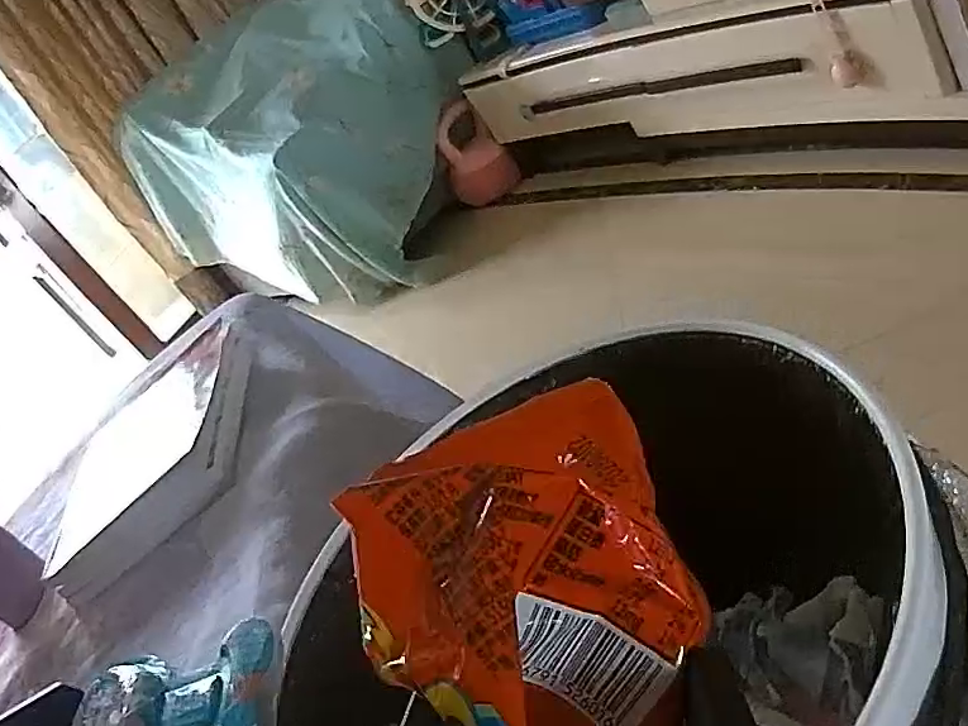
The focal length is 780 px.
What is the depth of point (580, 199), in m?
1.53
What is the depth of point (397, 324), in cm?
157.1
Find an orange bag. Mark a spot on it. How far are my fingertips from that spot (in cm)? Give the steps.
Where the fingertips would meet: at (576, 680), depth ≈ 12.9 cm
Orange bag: at (523, 582), depth ≈ 8.6 cm
Forward = object depth - fingertip depth = 8.6 - 12.9 = -4.3 cm
Right of the fingertips ≈ -0.6 cm
Down from the fingertips ≈ -2.3 cm
Straight-line distance = √(forward² + right² + down²) = √((-4.3)² + (-0.6)² + (-2.3)²) = 4.9 cm
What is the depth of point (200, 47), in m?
1.86
